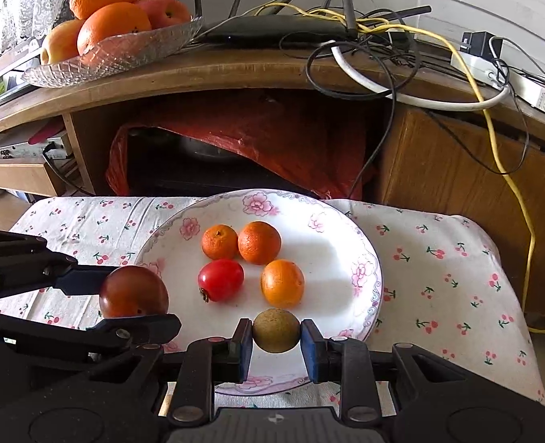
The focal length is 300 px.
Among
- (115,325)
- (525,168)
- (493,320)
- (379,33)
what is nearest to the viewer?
(115,325)

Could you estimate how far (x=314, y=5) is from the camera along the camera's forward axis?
450 mm

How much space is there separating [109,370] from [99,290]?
11.0 cm

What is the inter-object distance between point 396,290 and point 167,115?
35.3cm

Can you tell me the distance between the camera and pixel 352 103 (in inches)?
17.87

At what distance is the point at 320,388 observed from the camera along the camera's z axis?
0.168m

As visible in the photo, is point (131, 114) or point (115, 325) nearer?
point (115, 325)

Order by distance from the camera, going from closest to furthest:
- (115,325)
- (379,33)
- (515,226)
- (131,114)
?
1. (115,325)
2. (515,226)
3. (379,33)
4. (131,114)

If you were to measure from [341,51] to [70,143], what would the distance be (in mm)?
376

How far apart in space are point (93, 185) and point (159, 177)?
0.343 ft

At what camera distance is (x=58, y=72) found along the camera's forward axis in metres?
0.231

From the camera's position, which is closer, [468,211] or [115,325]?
[115,325]

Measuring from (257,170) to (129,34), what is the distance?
0.241 meters

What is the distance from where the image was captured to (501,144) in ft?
0.704

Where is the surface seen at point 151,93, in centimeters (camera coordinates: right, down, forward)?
(-12.1, -13.1, 26.4)

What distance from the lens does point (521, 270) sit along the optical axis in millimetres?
272

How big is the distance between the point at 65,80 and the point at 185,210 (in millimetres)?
225

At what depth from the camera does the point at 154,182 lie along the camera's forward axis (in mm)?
399

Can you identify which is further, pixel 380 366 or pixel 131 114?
pixel 131 114

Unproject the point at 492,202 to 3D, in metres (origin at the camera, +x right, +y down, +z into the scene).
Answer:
(0.234, -0.028, 0.255)

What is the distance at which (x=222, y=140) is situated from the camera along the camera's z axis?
33.4cm

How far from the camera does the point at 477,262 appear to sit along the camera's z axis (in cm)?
23.2

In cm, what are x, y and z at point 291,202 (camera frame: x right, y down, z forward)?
(1.7, -1.8, 26.7)
